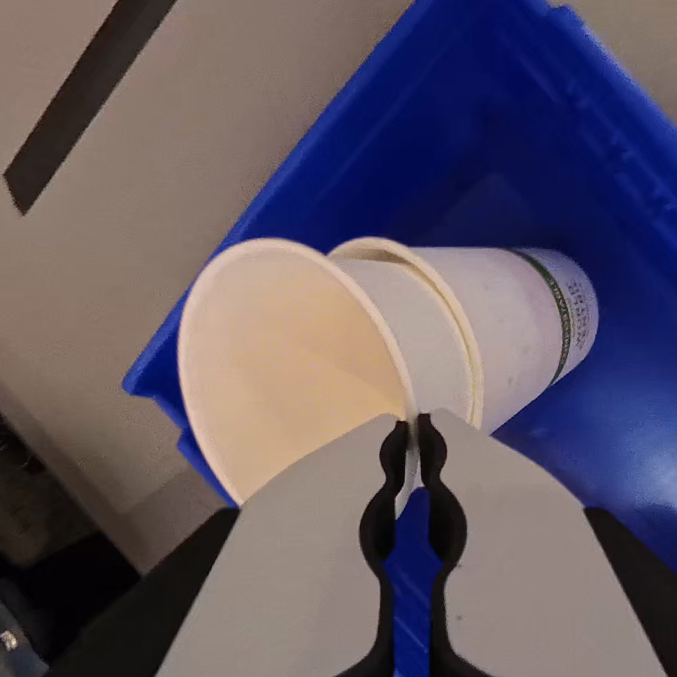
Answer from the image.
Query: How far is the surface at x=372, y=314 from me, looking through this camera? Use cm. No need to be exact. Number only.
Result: 13
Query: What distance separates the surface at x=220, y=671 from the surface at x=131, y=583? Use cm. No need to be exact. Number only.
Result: 41
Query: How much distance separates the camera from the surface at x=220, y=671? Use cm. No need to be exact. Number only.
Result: 6
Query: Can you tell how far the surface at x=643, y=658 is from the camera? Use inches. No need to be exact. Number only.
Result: 2
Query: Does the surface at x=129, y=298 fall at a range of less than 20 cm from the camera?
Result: No
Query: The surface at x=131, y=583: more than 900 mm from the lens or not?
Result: No
